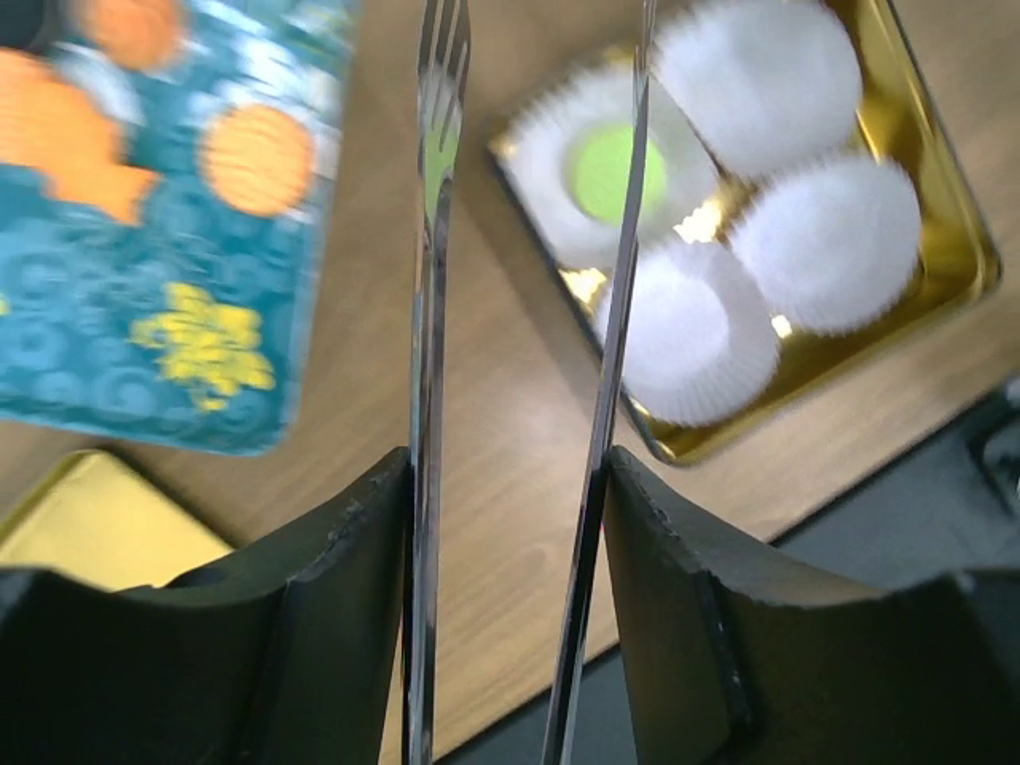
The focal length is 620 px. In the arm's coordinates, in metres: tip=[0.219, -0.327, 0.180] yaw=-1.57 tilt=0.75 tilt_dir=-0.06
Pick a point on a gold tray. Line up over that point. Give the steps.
Gold tray: at (898, 123)
Where the gripper would land: (492, 380)
Gap right in the image ≈ 0.182 m
Gap up in the image ≈ 0.117 m
Image right, in the arm's axes = (cos(yaw), sin(yaw)) = (cos(-1.57), sin(-1.57)) = (0.001, -1.000)
Image up, in the arm's axes = (-sin(yaw), cos(yaw)) = (1.000, 0.001)
Move = gap right * image right + gap up * image up = 0.182 * (0.001, -1.000) + 0.117 * (1.000, 0.001) = (0.117, -0.182) m
New position = tip + move = (0.219, -0.327) + (0.117, -0.182) = (0.336, -0.509) m
Distance to move = sqrt(0.117^2 + (-0.182)^2) = 0.216 m
Lined up before the move (within 0.02 m)? 0.216 >= 0.02, so no
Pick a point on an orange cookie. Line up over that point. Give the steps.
Orange cookie: at (257, 150)
Where the gripper would land: (492, 380)
Gap right in the image ≈ -0.105 m
Gap up in the image ≈ 0.106 m
Image right, in the arm's axes = (cos(yaw), sin(yaw)) = (cos(-1.57), sin(-1.57)) = (0.001, -1.000)
Image up, in the arm's axes = (-sin(yaw), cos(yaw)) = (1.000, 0.001)
Move = gap right * image right + gap up * image up = -0.105 * (0.001, -1.000) + 0.106 * (1.000, 0.001) = (0.106, 0.105) m
New position = tip + move = (0.219, -0.327) + (0.106, 0.105) = (0.325, -0.222) m
Distance to move = sqrt(0.106^2 + 0.105^2) = 0.149 m
Lined up before the move (within 0.02 m)? 0.149 >= 0.02, so no
